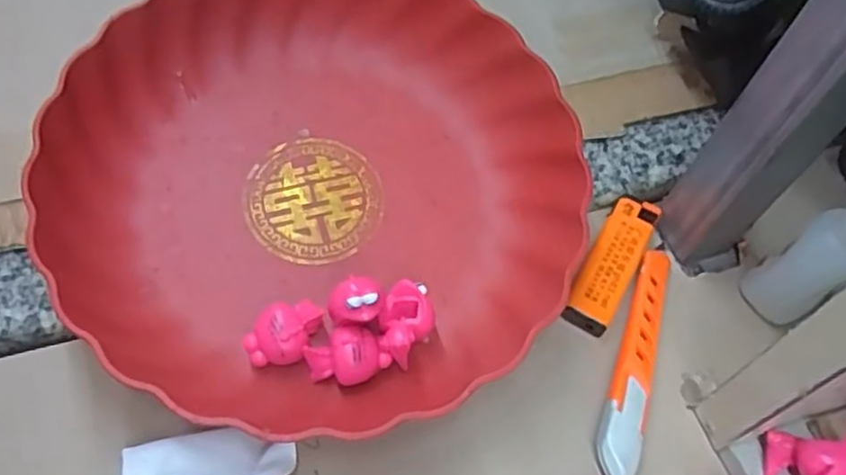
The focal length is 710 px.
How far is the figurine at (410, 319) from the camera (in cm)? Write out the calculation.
Edge pixels: (404, 279), (404, 369)
True size ≈ 4.1 cm
Apparent size = 369 - 279 = 90 px
Depth = focal length · true size / apparent size = 710 · 4.1 / 90 = 32.3 cm
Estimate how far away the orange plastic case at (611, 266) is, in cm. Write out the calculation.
Edge pixels: (644, 201), (582, 330)
True size ≈ 7.2 cm
Apparent size = √((644 - 582)² + (330 - 201)²) = 143 px
Depth = focal length · true size / apparent size = 710 · 7.2 / 143 = 35.7 cm
